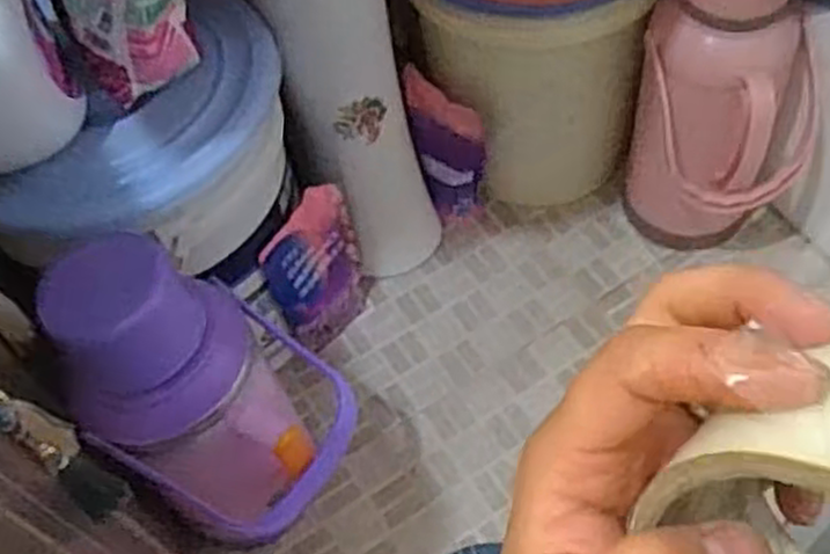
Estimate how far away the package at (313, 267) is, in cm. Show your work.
Edges: (303, 191), (345, 329)
Real size ≈ 15.9 cm
Size in pixels = √((345 - 303)² + (329 - 191)²) = 144 px
Focal length ≈ 880 px
Depth = focal length × real size / size in pixels = 880 × 15.9 / 144 = 97.2 cm
